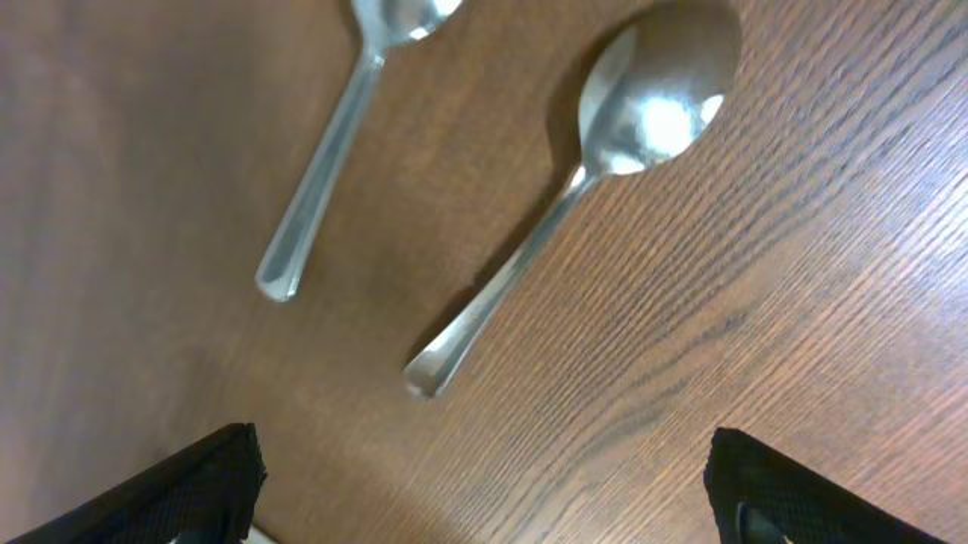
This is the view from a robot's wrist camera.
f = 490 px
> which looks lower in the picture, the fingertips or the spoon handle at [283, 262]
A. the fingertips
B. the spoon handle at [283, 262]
A
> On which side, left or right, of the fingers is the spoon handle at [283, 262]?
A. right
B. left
B
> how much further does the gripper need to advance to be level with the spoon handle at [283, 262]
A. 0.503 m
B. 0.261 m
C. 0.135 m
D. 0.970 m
C
